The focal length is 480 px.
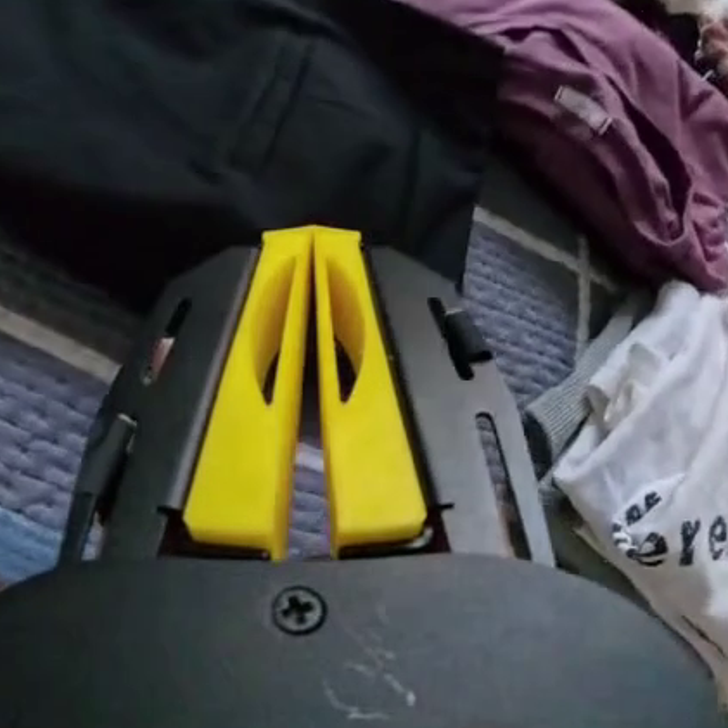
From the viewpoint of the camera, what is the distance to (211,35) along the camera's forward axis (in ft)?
0.756

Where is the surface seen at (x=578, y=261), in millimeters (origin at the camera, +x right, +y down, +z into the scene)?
(153, -66, 322)

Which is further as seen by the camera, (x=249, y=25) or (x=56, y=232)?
(x=249, y=25)

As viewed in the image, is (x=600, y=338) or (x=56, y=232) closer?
(x=56, y=232)

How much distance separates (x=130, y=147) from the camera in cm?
19.9

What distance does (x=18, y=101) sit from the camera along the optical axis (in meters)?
0.180

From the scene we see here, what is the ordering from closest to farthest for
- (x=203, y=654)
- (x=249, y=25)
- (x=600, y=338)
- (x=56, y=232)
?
(x=203, y=654), (x=56, y=232), (x=249, y=25), (x=600, y=338)

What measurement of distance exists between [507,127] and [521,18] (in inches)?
3.41

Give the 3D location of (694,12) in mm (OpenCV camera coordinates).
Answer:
(408, -382, 398)

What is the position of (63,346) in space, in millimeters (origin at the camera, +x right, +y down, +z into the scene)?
(-137, -2, 199)

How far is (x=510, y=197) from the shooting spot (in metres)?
0.310

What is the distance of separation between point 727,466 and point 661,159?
0.214 metres

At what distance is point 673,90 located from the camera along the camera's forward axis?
1.033ft

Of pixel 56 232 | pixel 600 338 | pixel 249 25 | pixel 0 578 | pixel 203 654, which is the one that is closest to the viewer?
pixel 203 654

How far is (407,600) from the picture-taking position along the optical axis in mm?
55

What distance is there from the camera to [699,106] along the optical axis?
0.324 meters

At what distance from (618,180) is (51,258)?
0.331 meters

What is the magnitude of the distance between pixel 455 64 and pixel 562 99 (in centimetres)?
7.4

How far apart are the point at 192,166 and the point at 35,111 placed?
9.1 cm

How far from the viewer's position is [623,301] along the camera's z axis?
329 millimetres

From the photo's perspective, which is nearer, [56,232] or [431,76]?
[56,232]

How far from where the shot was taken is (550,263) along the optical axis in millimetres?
312

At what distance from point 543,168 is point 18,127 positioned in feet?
1.039
